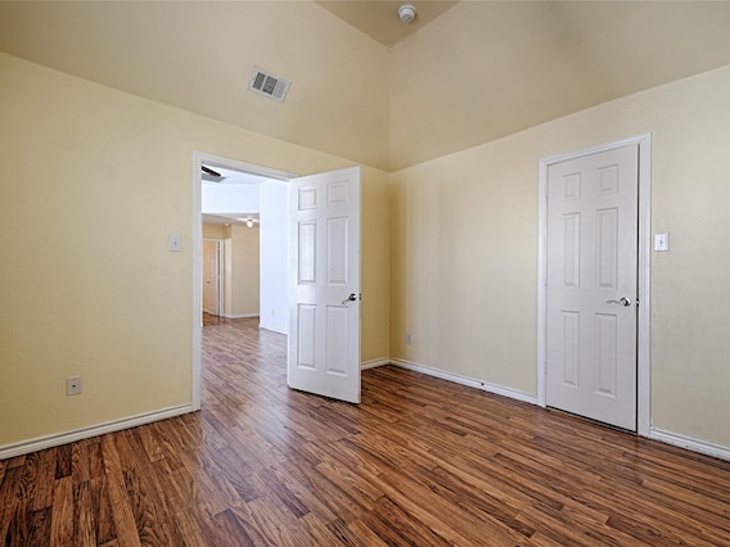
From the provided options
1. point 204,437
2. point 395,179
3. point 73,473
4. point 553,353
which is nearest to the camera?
point 73,473

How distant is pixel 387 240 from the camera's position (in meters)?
4.41

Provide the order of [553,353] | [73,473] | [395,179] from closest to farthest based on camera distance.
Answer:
[73,473], [553,353], [395,179]

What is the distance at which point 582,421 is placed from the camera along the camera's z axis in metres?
2.68

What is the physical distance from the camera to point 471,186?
354 centimetres

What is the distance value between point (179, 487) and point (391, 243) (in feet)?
10.7

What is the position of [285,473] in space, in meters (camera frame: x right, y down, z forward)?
(-0.47, 1.19, 2.03)

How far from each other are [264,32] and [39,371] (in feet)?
9.44

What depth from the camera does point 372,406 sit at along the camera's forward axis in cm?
303

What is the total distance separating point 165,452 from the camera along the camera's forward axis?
2.29 metres

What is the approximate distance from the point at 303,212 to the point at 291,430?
203 centimetres

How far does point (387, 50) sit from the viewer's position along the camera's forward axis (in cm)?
319

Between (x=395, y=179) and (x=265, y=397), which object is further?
(x=395, y=179)

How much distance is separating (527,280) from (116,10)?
3.66m

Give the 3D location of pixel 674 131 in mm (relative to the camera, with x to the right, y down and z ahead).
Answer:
(2176, -998, 2301)

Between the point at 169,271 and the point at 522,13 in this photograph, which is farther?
the point at 169,271

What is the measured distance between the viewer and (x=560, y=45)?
2413mm

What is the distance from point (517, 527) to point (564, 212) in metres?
2.37

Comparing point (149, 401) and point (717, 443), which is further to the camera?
point (149, 401)

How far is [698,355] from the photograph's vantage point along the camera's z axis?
7.23 feet

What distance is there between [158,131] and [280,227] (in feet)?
13.8

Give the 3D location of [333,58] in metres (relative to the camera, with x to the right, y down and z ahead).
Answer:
(-0.27, -1.90, 3.00)

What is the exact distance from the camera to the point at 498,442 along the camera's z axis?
92.9 inches
